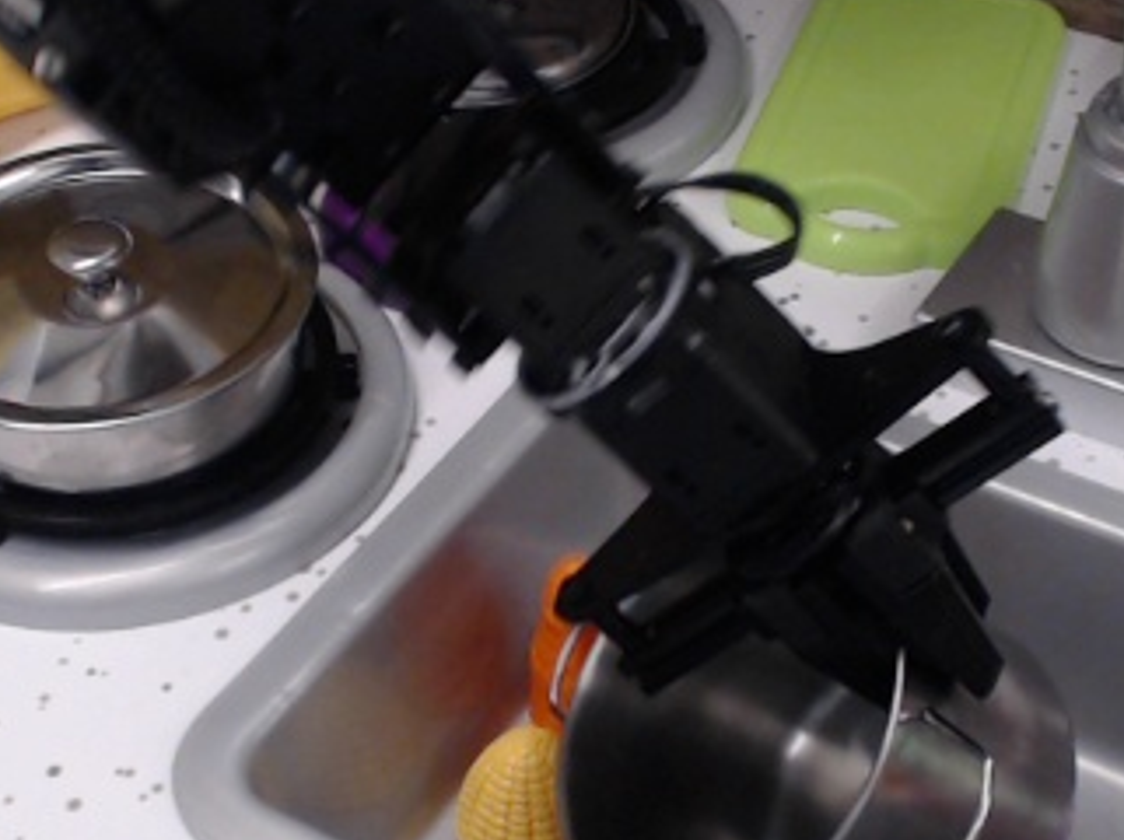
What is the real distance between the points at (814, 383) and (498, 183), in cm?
8.1
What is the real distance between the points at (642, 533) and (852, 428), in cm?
5.1
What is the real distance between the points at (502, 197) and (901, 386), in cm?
8.4
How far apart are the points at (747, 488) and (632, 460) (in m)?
0.022
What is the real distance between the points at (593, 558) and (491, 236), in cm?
8.8
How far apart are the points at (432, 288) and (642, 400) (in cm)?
4.2
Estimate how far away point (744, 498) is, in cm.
39.4
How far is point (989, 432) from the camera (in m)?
0.396
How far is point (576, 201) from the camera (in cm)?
36.0
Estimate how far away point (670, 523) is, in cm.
41.3
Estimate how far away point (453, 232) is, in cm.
36.0
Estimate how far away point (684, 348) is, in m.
0.372
